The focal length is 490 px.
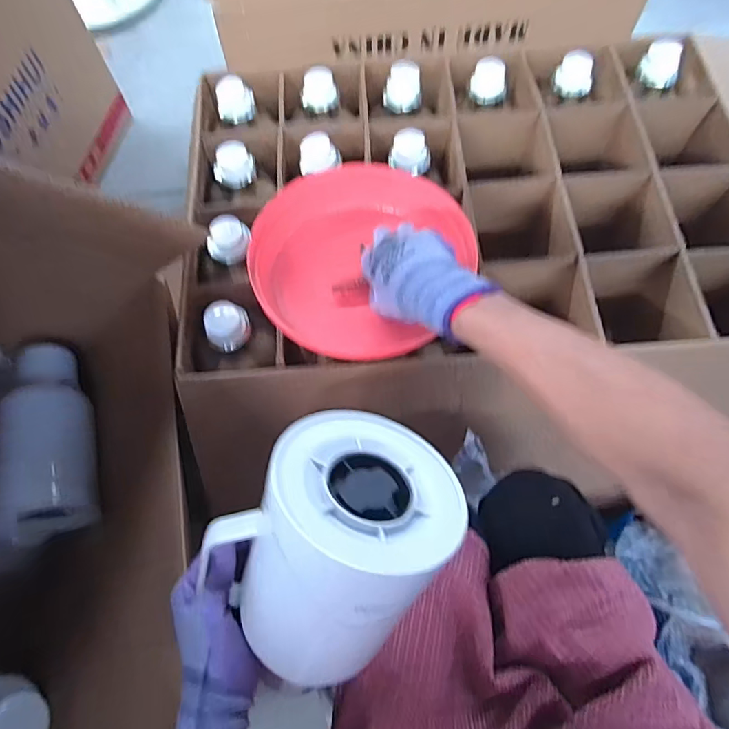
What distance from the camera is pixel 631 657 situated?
14.17 inches

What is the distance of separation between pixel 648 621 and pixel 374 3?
2.892 feet

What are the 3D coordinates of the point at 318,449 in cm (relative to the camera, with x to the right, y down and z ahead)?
(-3.1, 5.7, 32.6)

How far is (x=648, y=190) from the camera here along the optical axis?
0.63 meters

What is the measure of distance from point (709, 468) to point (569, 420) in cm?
8.4

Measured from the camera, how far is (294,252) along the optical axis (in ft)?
1.76

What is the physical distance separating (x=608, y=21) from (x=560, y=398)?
2.601ft

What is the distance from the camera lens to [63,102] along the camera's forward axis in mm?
1043

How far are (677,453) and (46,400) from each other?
2.330 ft

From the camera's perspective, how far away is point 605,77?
28.09 inches

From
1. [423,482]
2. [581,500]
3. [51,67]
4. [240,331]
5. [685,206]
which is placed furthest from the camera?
[51,67]

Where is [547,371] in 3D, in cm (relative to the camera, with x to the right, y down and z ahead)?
(12.0, 0.5, 33.0)

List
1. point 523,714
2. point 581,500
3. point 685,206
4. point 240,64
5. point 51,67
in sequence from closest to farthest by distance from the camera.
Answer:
point 523,714
point 581,500
point 685,206
point 240,64
point 51,67

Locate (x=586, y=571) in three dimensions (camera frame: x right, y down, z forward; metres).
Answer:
(0.173, 0.162, 0.387)

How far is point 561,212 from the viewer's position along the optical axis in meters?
0.61

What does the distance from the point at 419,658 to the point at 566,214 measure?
1.651 ft

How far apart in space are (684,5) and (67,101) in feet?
5.56

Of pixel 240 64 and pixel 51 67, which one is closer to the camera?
pixel 240 64

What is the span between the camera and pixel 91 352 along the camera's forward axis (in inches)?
29.28

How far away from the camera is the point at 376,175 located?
0.58 m

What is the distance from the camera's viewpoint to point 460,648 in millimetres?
386

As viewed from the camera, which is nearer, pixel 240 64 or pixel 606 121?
pixel 606 121

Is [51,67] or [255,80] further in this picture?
[51,67]
